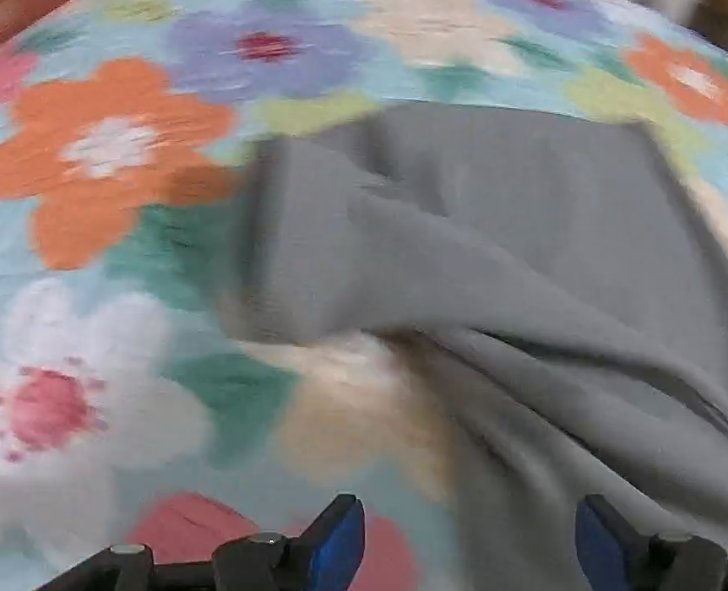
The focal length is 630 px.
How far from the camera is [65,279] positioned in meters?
0.283

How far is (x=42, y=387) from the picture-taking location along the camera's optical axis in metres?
0.247

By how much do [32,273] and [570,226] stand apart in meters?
0.303

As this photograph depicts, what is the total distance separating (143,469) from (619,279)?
0.909ft

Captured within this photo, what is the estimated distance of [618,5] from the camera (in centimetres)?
69.3

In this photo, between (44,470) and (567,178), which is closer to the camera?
(44,470)

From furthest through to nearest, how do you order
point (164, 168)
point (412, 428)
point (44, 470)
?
point (164, 168)
point (412, 428)
point (44, 470)

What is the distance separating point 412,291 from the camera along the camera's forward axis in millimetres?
297

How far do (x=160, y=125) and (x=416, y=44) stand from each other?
0.228m

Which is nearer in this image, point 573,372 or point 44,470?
point 44,470

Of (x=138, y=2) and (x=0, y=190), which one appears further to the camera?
(x=138, y=2)

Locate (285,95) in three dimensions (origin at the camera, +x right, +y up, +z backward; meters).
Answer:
(-0.055, 0.133, -0.407)

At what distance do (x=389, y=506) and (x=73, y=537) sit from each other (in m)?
0.129

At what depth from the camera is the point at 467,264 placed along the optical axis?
302 millimetres

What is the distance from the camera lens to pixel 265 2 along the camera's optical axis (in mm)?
479

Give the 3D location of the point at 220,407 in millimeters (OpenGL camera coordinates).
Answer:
(-62, -46, -264)

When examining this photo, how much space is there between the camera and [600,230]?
1.234ft

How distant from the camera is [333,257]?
11.85 inches

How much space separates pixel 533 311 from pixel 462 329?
0.036 m

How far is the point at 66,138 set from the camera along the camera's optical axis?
0.333 metres

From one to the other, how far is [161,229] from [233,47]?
178 mm

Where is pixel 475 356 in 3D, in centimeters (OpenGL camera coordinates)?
(5.0, -2.7, -28.3)

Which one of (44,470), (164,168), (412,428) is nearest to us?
(44,470)
